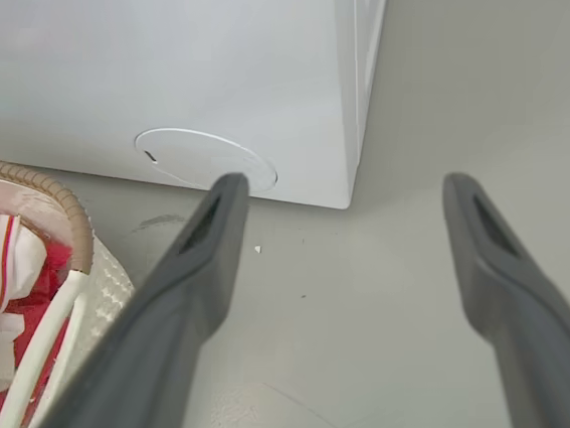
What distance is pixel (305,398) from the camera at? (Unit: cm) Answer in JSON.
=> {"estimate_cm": 41.0}
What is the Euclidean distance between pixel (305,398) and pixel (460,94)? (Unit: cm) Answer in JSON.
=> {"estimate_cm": 32.9}
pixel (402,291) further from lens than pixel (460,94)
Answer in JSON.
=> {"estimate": false}
